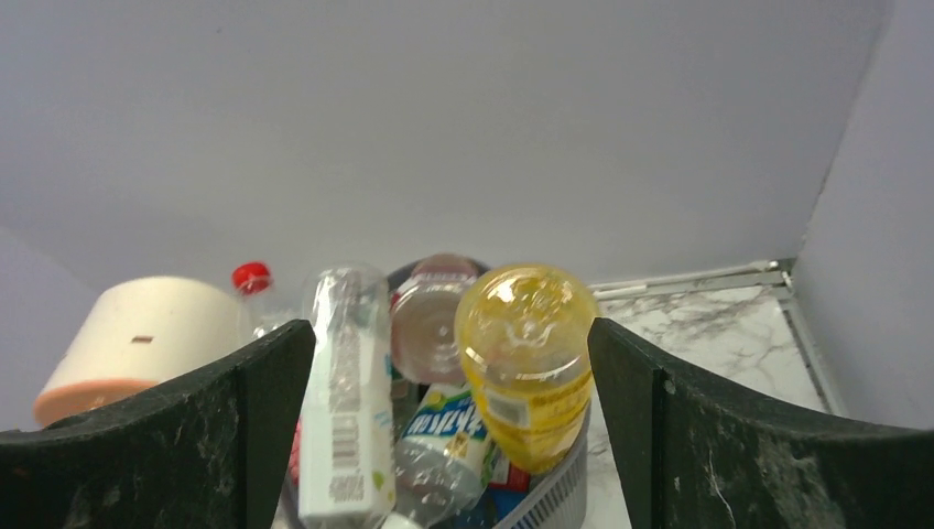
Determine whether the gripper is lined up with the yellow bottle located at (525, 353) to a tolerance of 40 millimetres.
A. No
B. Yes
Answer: A.
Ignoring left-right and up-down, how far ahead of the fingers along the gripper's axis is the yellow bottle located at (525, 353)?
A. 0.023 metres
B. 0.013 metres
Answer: A.
